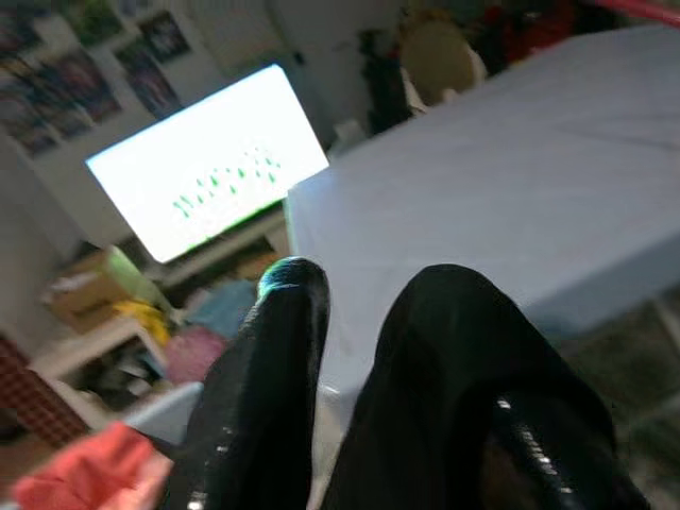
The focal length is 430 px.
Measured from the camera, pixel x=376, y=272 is 42.4 cm away.
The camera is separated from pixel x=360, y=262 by 45.9 cm.
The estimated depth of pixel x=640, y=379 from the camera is 97.8 cm.
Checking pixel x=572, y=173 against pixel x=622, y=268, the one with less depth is pixel x=622, y=268.
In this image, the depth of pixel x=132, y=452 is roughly 54.1 cm.
